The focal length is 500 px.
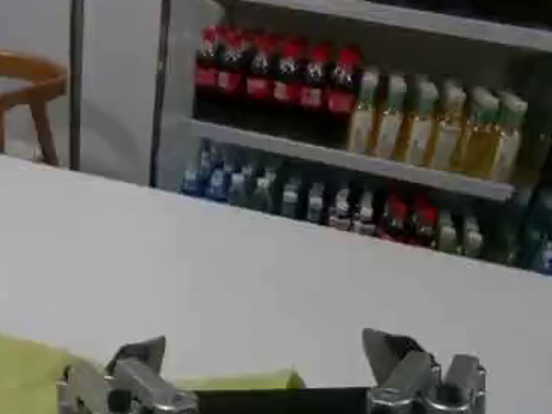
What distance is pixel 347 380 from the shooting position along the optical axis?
36.3cm

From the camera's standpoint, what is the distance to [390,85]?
4.205 feet

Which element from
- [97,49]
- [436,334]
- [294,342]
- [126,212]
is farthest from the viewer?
[97,49]

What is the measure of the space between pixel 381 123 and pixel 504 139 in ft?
0.98

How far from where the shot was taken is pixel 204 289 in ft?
1.47

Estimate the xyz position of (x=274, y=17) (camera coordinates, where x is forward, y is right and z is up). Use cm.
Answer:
(159.5, -0.8, 58.6)

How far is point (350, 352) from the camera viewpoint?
0.40 meters

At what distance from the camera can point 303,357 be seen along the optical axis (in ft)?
1.25

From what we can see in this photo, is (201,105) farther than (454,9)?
Yes

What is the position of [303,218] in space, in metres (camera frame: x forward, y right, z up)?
(1.437, 0.075, -0.034)

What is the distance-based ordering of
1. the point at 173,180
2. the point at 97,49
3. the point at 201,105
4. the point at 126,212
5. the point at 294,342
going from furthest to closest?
the point at 97,49 > the point at 173,180 > the point at 201,105 > the point at 126,212 > the point at 294,342

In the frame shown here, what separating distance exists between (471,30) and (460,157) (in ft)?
0.99

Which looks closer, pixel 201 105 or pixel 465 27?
pixel 465 27

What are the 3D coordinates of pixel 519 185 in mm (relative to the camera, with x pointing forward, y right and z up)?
(1255, 596, 52)

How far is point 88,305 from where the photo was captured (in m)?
0.40

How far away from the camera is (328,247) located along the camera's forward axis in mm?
583

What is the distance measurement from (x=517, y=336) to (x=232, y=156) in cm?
123.8

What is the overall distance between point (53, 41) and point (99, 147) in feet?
1.46

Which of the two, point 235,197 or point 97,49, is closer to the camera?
point 235,197

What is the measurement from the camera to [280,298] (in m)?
0.46

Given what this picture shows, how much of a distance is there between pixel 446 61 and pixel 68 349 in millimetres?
1493

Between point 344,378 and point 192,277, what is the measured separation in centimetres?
17.5

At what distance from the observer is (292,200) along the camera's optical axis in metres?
1.40
